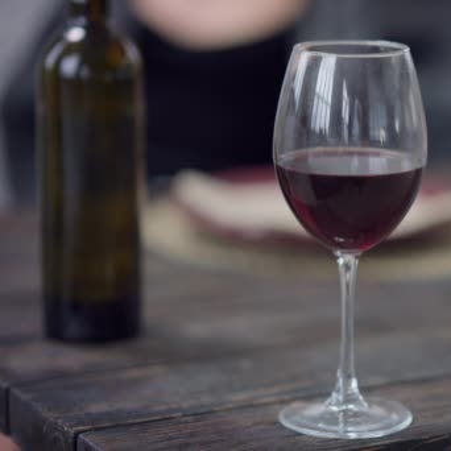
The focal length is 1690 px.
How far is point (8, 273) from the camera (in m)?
1.31
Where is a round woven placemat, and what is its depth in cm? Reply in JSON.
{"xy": [389, 260], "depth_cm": 137.0}
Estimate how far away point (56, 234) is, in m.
1.13
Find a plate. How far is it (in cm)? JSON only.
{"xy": [270, 212], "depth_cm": 145.0}
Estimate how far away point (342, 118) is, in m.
0.96
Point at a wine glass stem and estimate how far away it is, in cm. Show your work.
Location: (346, 367)
Endpoints: (346, 408), (347, 252)
Apparent size = √((347 − 346)² + (408 − 252)²) = 156 px
Real size ≈ 9.4 cm
Distance = focal length × real size / apparent size = 1690 × 9.4 / 156 = 101.8 cm
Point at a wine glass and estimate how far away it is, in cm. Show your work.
Location: (348, 187)
Endpoints: (344, 437), (352, 41)
Apparent size = √((352 − 344)² + (437 − 41)²) = 396 px
Real size ≈ 22.8 cm
Distance = focal length × real size / apparent size = 1690 × 22.8 / 396 = 97.3 cm
